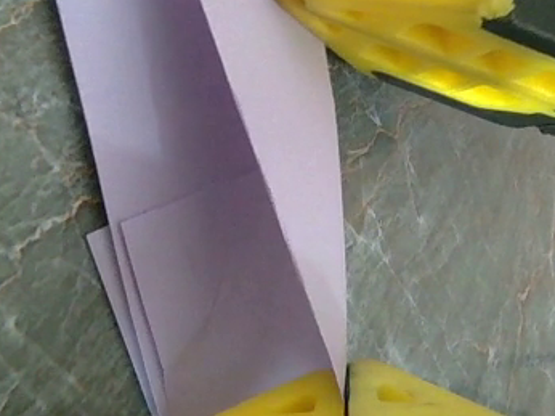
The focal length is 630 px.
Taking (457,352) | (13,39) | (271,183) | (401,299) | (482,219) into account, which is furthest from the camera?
(482,219)

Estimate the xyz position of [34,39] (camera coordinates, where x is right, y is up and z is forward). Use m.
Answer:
(-0.030, 0.021, 0.081)

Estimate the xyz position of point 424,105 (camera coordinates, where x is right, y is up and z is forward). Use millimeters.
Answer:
(41, 28, 170)

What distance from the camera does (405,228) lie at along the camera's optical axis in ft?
0.510

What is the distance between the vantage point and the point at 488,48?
0.315ft

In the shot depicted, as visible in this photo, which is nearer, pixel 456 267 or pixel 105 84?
pixel 105 84

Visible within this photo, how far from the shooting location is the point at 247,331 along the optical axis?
0.101 metres

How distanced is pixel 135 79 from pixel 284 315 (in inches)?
1.73

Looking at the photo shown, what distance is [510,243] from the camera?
21.7 centimetres

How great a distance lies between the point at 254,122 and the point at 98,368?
42 millimetres

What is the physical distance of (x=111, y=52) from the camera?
0.289ft

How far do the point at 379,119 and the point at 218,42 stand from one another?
62 mm

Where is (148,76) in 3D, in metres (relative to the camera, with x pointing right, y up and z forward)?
(-0.018, 0.019, 0.092)

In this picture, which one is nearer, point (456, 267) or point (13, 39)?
point (13, 39)

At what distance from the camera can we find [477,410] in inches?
2.94

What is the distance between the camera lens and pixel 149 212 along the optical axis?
92 mm

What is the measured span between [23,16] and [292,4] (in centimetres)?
4.2

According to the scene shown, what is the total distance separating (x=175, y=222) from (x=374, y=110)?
0.229ft

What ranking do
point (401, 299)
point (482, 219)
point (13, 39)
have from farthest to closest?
1. point (482, 219)
2. point (401, 299)
3. point (13, 39)

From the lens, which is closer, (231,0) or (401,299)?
(231,0)

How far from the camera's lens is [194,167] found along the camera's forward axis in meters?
0.098

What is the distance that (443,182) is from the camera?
176 mm
